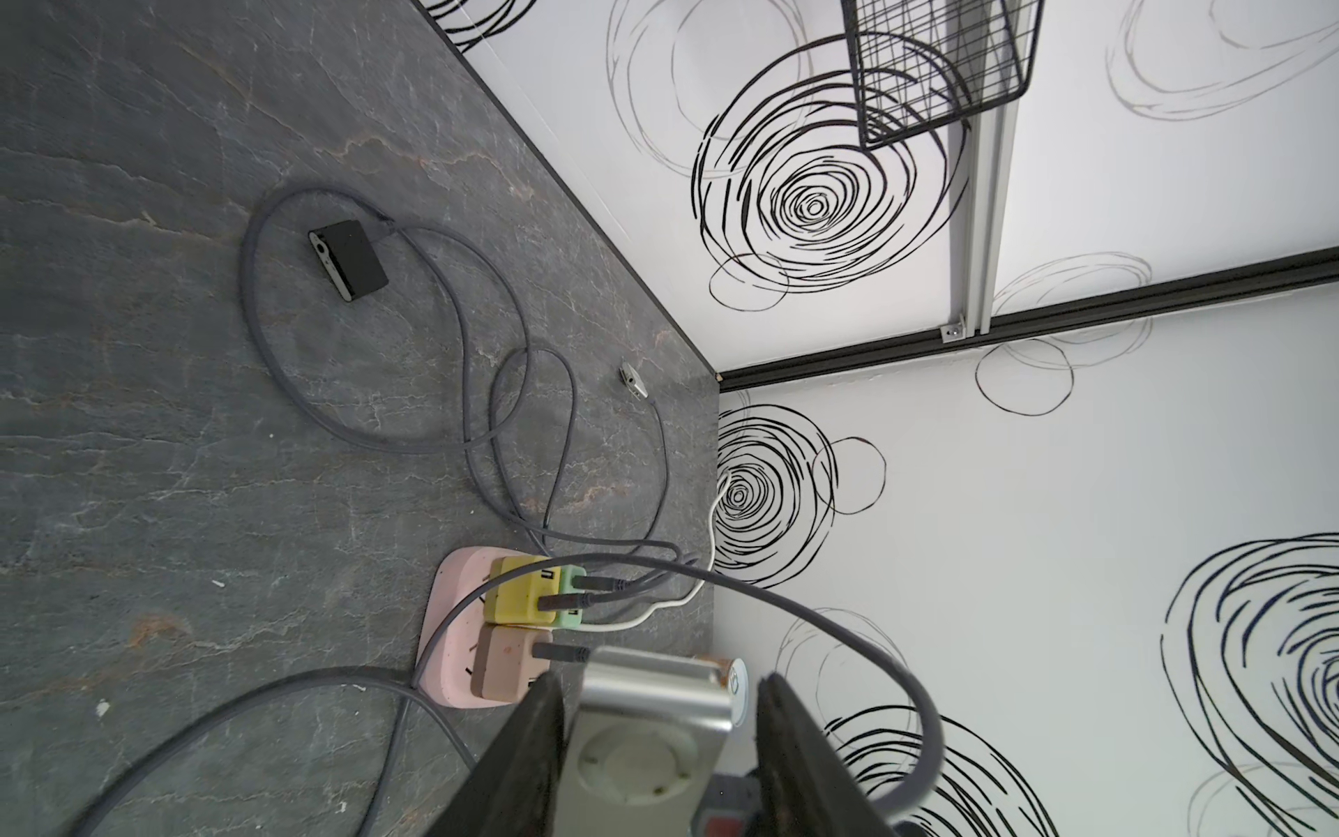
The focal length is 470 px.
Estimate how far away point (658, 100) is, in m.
0.47
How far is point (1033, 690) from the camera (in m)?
0.57
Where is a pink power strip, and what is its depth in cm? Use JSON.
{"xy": [450, 673], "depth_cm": 29.8}
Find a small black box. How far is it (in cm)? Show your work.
Location: (349, 258)
Edges: (326, 269), (372, 246)
Size in pixels = √((372 - 326)² + (269 - 246)²) = 51 px
True size ≈ 3.0 cm
Distance from the camera = focal length · true size / size in pixels = 470 · 3.0 / 51 = 27.6 cm
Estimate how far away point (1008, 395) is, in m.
0.70
